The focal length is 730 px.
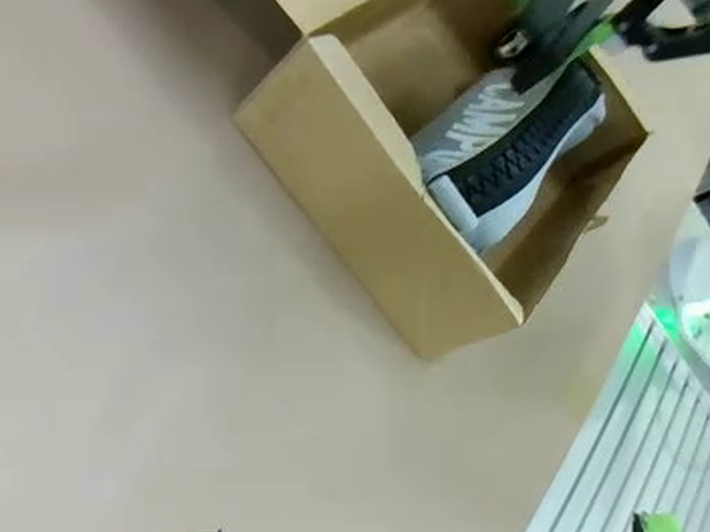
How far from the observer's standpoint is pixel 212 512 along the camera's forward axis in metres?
0.333

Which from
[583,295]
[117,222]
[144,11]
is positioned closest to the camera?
[117,222]

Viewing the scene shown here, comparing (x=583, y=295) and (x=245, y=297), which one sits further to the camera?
(x=583, y=295)

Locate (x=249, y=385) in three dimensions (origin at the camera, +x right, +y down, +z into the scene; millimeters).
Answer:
(-54, 60, 365)

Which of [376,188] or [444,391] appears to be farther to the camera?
[444,391]

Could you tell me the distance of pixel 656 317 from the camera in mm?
816

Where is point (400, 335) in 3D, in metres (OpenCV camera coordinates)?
(0.027, 0.041, 0.428)

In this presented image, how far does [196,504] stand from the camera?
330mm

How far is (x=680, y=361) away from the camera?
2.685ft

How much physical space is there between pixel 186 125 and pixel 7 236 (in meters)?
0.119

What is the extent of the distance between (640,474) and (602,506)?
0.076 metres

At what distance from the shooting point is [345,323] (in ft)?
1.347

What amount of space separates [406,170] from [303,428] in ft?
0.468

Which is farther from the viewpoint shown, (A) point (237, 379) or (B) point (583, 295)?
(B) point (583, 295)

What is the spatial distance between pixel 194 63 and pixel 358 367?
0.651 feet

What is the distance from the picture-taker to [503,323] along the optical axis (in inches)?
14.62

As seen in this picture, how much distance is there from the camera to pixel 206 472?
0.338 meters

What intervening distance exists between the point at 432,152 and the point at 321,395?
166 millimetres

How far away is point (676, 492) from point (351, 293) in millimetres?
552

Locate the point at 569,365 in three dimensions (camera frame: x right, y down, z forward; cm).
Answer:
(15.3, 7.0, 50.4)

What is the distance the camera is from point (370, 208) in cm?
38.2

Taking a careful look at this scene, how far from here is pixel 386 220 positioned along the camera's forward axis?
1.244 ft

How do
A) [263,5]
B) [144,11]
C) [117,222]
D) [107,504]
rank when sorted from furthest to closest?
1. [263,5]
2. [144,11]
3. [117,222]
4. [107,504]
